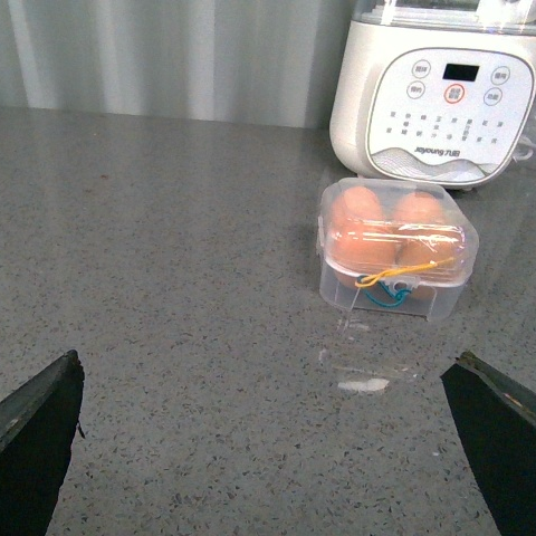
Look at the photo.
Q: fingertips—the box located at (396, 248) distance (cm)? Number only.
A: 22.5
